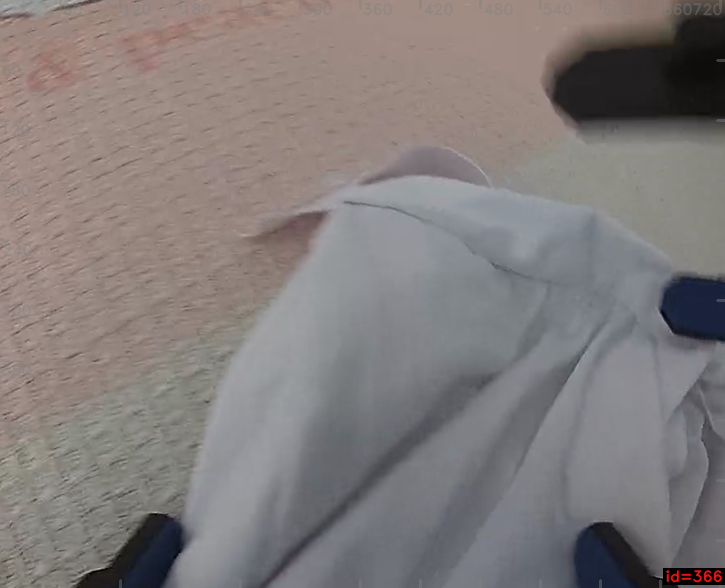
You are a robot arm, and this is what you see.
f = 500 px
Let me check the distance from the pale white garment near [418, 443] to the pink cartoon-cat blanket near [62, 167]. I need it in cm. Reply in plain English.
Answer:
The direct distance between the pale white garment near [418, 443] and the pink cartoon-cat blanket near [62, 167] works out to 14.6 cm.
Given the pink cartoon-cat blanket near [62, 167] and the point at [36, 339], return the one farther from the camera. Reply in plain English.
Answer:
Of the pink cartoon-cat blanket near [62, 167] and the point at [36, 339], the camera is farther from the pink cartoon-cat blanket near [62, 167].
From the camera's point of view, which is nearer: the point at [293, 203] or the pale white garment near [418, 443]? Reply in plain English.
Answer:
Checking the point at [293, 203] against the pale white garment near [418, 443], the one with less depth is the pale white garment near [418, 443].
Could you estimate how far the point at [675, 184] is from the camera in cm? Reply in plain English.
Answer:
The camera's distance to the point at [675, 184] comes out to 23.9 cm.
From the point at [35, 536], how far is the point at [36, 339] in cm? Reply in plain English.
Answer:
A string stretched from the point at [35, 536] to the point at [36, 339] would measure 5.4 cm.
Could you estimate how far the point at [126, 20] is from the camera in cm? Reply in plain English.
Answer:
The depth of the point at [126, 20] is 18.6 cm.
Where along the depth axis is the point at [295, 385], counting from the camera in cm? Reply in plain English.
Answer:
The z-distance from the camera to the point at [295, 385] is 11.3 cm.
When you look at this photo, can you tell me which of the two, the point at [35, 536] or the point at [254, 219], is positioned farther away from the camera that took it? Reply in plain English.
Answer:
Comparing how far the point at [35, 536] and the point at [254, 219] are from the camera, the farther is the point at [254, 219].
